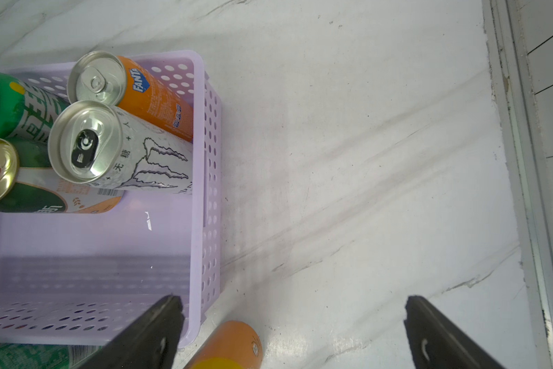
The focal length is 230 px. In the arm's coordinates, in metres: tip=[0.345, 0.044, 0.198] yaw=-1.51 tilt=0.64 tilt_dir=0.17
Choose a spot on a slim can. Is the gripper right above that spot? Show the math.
Slim can: pixel (110, 150)
Where the gripper would land: (308, 250)
Offset right in the picture ≈ -0.129 m
Offset up in the picture ≈ 0.076 m
Picture right, in the arm's axes = (cos(yaw), sin(yaw)) = (cos(-1.51), sin(-1.51)) = (0.061, -0.998)
Picture up, in the arm's axes = (-sin(yaw), cos(yaw)) = (0.998, 0.061)
Move = offset right × picture right + offset up × picture up = -0.129 × (0.061, -0.998) + 0.076 × (0.998, 0.061) = (0.068, 0.133) m
New position = tip + move = (0.345, 0.044) + (0.068, 0.133) = (0.413, 0.177) m
Distance to move = √(0.068² + 0.133²) = 0.149 m
Lined up (within 0.02 m)? 0.149 ≥ 0.02, so no
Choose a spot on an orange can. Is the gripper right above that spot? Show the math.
Orange can: pixel (227, 361)
Where the gripper would land: (308, 250)
Offset right in the picture ≈ -0.068 m
Offset up in the picture ≈ -0.079 m
Picture right, in the arm's axes = (cos(yaw), sin(yaw)) = (cos(-1.51), sin(-1.51)) = (0.061, -0.998)
Picture up, in the arm's axes = (-sin(yaw), cos(yaw)) = (0.998, 0.061)
Move = offset right × picture right + offset up × picture up = -0.068 × (0.061, -0.998) + (-0.079) × (0.998, 0.061) = (-0.083, 0.063) m
New position = tip + move = (0.345, 0.044) + (-0.083, 0.063) = (0.262, 0.107) m
Distance to move = √((-0.083)² + 0.063²) = 0.104 m
Lined up (within 0.02 m)? 0.104 ≥ 0.02, so no
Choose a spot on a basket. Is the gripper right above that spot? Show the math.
Basket: pixel (68, 276)
Where the gripper would land: (308, 250)
Offset right in the picture ≈ -0.311 m
Offset up in the picture ≈ -0.034 m
Picture right, in the arm's axes = (cos(yaw), sin(yaw)) = (cos(-1.51), sin(-1.51)) = (0.061, -0.998)
Picture up, in the arm's axes = (-sin(yaw), cos(yaw)) = (0.998, 0.061)
Move = offset right × picture right + offset up × picture up = -0.311 × (0.061, -0.998) + (-0.034) × (0.998, 0.061) = (-0.053, 0.308) m
New position = tip + move = (0.345, 0.044) + (-0.053, 0.308) = (0.292, 0.352) m
Distance to move = √((-0.053)² + 0.308²) = 0.313 m
Lined up (within 0.02 m)? 0.313 ≥ 0.02, so no
